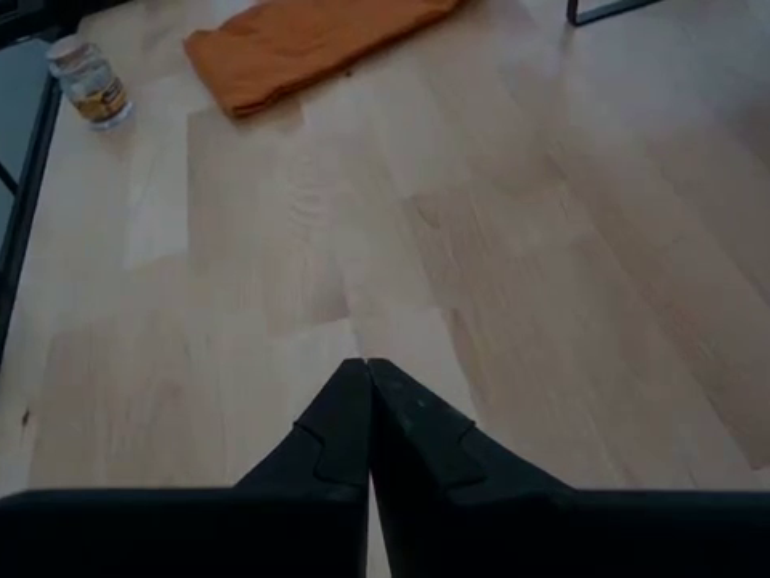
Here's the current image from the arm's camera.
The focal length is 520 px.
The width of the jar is 1.6 inches.
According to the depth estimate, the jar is 14.9 inches from the camera.
